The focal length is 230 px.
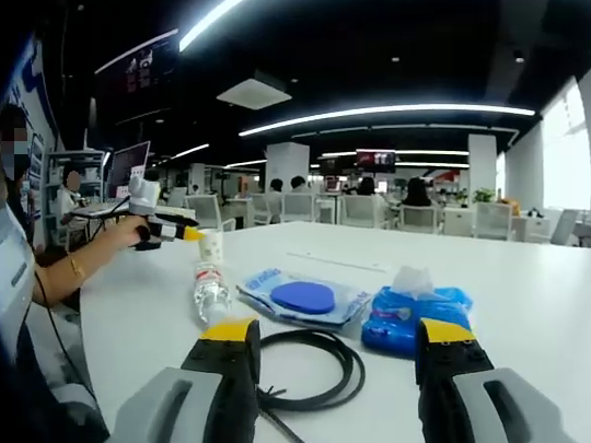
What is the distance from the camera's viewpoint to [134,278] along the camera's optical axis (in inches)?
17.24

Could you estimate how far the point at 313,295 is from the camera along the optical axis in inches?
14.30

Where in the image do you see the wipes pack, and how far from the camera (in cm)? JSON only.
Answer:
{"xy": [303, 298], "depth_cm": 36.0}

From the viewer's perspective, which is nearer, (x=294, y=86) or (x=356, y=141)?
(x=294, y=86)

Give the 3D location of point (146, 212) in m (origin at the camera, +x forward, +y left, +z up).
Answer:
(0.408, 0.311, 0.017)

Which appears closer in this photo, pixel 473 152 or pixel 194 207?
pixel 194 207

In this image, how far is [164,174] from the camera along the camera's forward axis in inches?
205.60

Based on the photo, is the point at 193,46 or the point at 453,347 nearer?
the point at 453,347

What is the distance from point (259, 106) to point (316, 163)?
6.062 feet

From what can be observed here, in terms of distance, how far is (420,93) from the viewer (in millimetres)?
3111

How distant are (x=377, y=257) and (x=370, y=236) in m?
0.36

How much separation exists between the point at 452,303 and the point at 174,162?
6.19 m

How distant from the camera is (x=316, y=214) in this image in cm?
321.9

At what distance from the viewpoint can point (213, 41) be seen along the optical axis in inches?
86.50

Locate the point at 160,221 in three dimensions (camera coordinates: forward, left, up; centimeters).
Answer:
(42.4, 28.3, -0.1)

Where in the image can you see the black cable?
[306,369]

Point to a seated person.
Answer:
(6, 270)

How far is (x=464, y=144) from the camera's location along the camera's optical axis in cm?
405.5

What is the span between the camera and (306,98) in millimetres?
3933

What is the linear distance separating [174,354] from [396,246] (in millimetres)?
766
